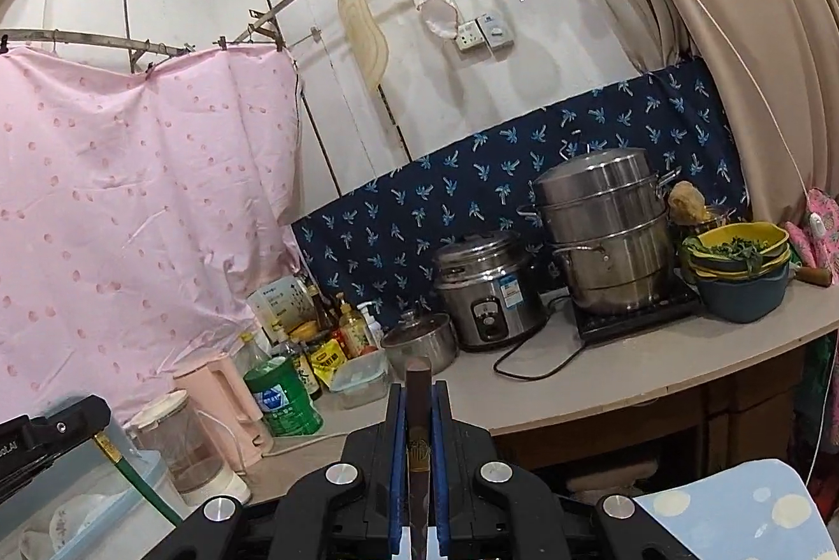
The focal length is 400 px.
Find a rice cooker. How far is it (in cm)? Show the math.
Pixel: (489, 294)
Edge pixels: (443, 302), (531, 278)
Size in the image = sqrt((531 - 443)^2 + (302 - 278)^2) = 91 px
True size ≈ 22.4 cm
Depth = focal length * true size / size in the image = 400 * 22.4 / 91 = 98.5 cm
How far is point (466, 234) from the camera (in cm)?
116.3
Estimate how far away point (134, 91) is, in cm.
78.5
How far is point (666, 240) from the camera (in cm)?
71.2
